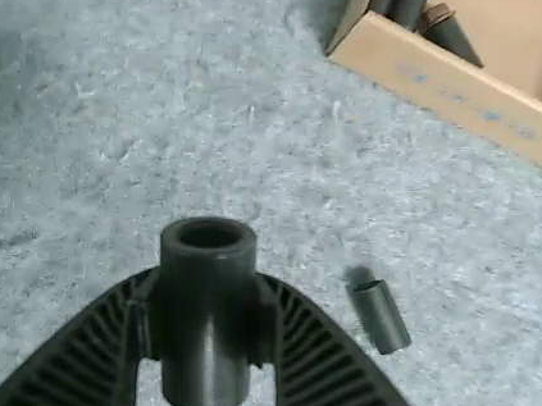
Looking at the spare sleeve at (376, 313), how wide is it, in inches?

My estimate is 0.8 in.

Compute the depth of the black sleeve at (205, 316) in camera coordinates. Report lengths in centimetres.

About 11.3 cm from the camera.

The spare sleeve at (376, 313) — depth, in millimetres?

It's about 288 mm away.

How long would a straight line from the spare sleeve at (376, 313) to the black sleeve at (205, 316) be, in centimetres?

Best guess: 19.6 cm.

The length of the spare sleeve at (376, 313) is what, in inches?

Probably 1.8 in.

